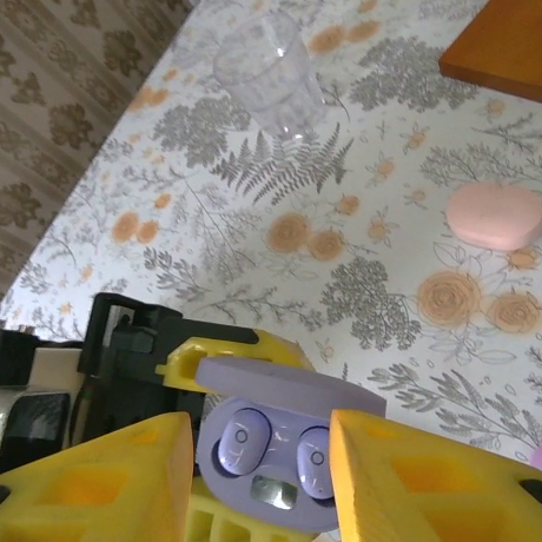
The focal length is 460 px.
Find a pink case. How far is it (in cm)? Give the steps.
Position in the image: (489, 215)
Edge pixels: (490, 247), (499, 184)
Apparent size = sqrt((499 - 490)^2 + (247 - 184)^2) = 64 px
Real size ≈ 4.3 cm
Depth = focal length * real size / apparent size = 460 * 4.3 / 64 = 30.9 cm
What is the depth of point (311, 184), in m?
0.420
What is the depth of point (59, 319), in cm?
51.5
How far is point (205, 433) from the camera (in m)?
0.159
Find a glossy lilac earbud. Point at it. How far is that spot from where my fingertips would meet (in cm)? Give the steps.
Where the fingertips would meet: pixel (261, 434), depth ≈ 9.3 cm
Glossy lilac earbud: pixel (245, 436), depth ≈ 15.2 cm
Ahead = object depth - fingertip depth = 15.2 - 9.3 = 5.9 cm
Right of the fingertips ≈ -0.4 cm
Down from the fingertips ≈ 2.3 cm
Total distance = sqrt(ahead^2 + right^2 + down^2) = sqrt(5.9^2 + (-0.4)^2 + 2.3^2) = 6.3 cm
